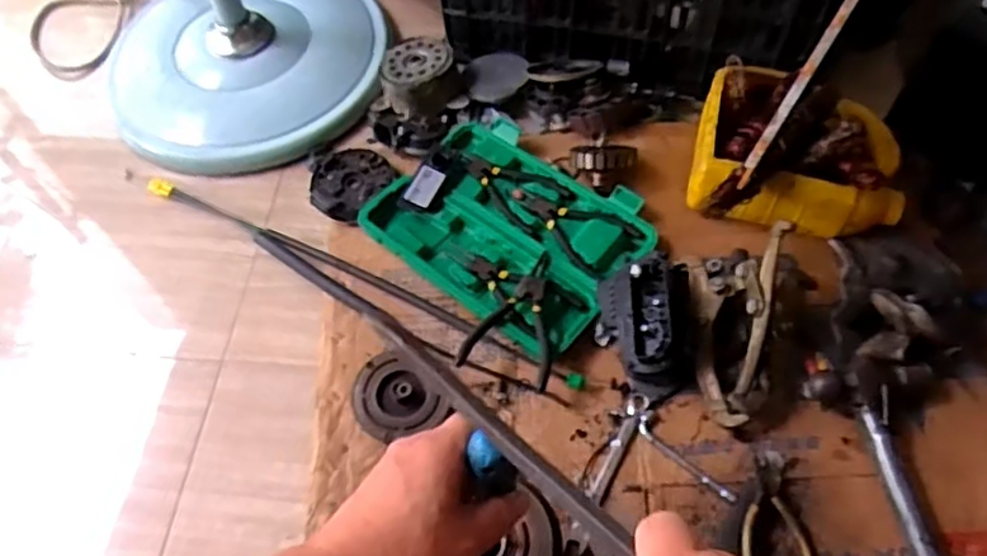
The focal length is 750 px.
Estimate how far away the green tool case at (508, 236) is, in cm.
87.9
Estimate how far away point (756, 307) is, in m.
0.723
